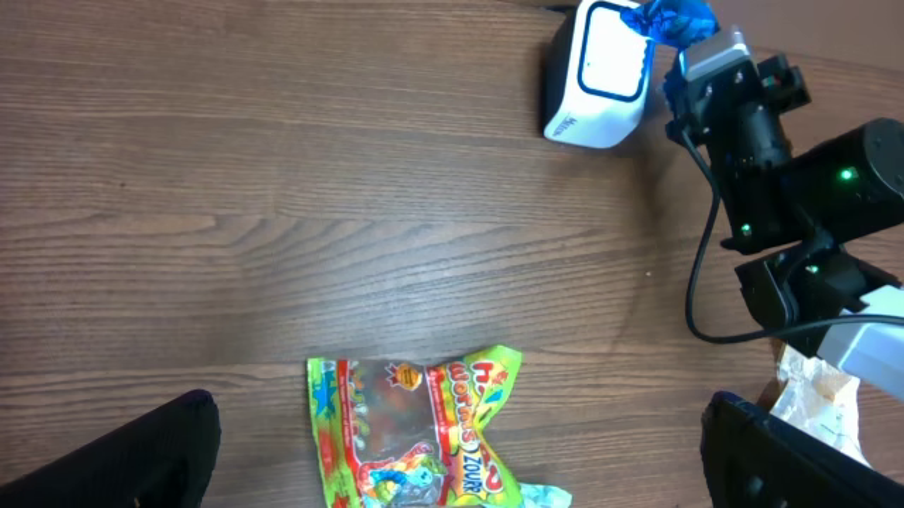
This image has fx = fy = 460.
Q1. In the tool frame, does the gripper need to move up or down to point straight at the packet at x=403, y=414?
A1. down

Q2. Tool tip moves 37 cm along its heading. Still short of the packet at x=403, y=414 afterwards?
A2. no

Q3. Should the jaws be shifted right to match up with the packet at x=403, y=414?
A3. no

